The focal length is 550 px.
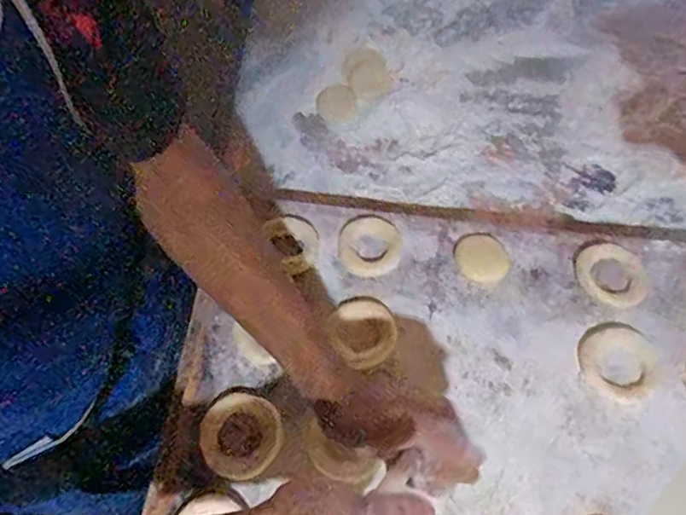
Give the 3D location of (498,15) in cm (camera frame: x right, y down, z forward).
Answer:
(19.7, -30.7, 69.4)

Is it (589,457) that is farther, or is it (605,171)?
(605,171)

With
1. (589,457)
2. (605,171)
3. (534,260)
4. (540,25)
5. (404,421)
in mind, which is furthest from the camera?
(540,25)

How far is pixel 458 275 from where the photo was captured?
50.7cm

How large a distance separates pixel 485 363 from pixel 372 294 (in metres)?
0.116

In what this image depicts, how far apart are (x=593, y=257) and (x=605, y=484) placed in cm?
19.9

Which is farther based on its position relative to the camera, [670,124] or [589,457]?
[670,124]

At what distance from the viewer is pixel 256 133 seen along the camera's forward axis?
2.058 ft

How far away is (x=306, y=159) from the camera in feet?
2.010

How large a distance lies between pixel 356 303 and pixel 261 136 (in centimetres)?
24.5

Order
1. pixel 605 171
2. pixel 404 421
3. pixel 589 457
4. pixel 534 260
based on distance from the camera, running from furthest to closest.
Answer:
pixel 605 171, pixel 534 260, pixel 589 457, pixel 404 421

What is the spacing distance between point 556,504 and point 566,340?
0.443 ft

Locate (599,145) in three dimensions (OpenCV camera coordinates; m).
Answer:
(0.284, -0.124, 0.607)

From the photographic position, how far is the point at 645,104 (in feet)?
2.069

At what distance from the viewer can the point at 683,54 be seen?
661 mm

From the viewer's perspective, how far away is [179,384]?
469 mm

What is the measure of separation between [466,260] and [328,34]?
352mm

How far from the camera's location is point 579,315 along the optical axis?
494 millimetres

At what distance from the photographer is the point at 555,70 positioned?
0.653 metres

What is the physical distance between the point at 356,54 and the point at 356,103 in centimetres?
7.2

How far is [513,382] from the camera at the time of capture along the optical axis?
0.469m

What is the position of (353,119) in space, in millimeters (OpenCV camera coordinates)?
(12, -158, 629)

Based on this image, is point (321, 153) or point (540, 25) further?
point (540, 25)
